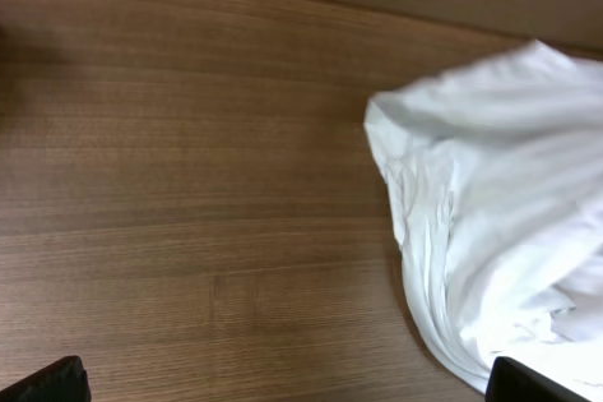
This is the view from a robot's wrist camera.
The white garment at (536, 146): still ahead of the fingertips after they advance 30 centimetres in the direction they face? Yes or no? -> yes
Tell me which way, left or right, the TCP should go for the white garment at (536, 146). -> right
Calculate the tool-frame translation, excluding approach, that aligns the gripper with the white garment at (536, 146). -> right 25.8 centimetres, down 3.9 centimetres
